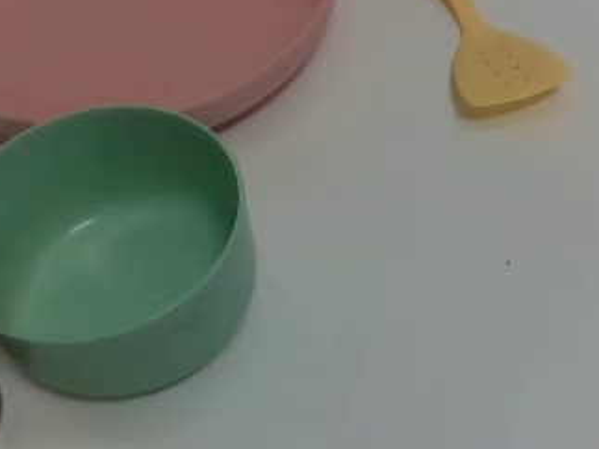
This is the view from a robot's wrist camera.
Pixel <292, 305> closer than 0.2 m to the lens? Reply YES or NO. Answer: NO
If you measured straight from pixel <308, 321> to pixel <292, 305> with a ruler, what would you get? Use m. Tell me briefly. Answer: Approximately 0.011 m.
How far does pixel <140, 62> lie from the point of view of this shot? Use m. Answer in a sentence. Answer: I'd estimate 0.561 m.
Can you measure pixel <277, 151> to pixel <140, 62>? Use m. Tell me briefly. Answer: ~0.093 m
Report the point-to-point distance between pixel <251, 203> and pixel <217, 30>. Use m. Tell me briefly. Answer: About 0.113 m apart.
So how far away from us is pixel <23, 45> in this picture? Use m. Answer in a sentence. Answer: It's about 0.579 m away.
